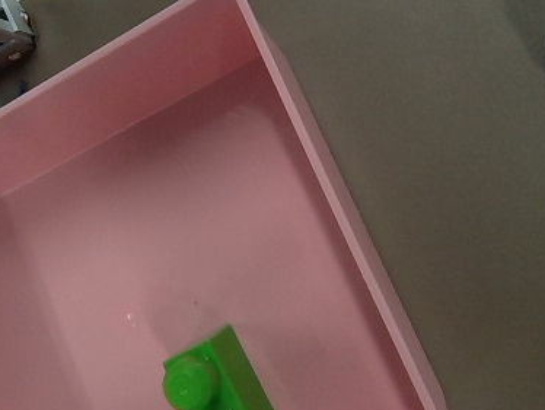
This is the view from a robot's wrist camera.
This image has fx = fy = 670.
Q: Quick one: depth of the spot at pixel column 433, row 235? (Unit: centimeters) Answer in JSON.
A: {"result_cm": 36.9}
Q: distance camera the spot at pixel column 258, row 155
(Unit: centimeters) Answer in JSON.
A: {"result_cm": 39.0}
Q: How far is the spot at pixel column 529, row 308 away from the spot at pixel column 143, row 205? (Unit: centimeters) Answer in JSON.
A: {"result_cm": 22.3}
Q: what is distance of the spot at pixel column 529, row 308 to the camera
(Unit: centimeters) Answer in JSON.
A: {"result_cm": 35.8}
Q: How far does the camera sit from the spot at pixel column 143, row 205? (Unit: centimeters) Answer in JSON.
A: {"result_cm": 41.0}
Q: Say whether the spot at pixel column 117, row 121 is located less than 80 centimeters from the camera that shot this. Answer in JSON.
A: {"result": true}
